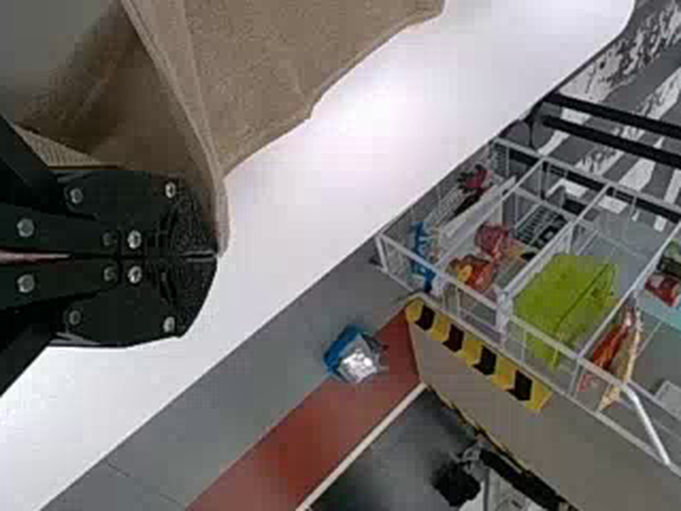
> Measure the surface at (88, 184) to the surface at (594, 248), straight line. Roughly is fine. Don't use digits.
Two hundred seventeen centimetres.
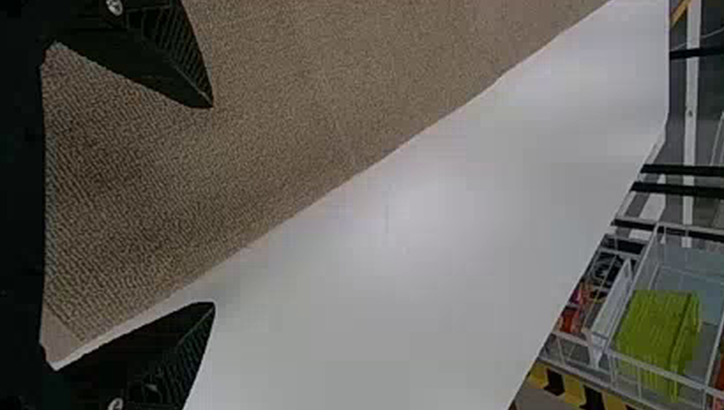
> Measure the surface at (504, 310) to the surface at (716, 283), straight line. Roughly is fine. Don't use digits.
One hundred ninety-six centimetres.
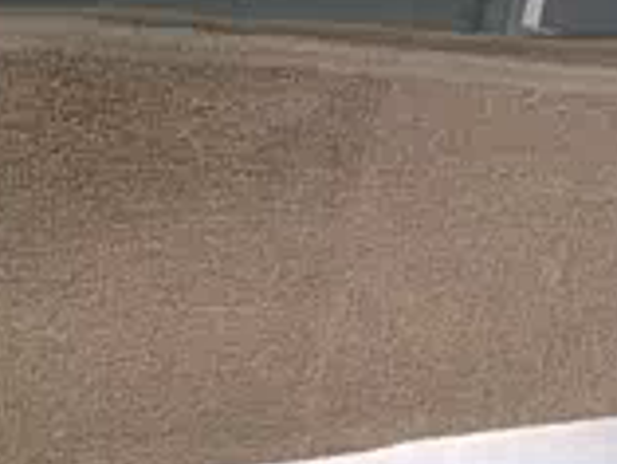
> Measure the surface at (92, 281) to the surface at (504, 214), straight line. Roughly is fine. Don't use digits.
Sixteen centimetres.
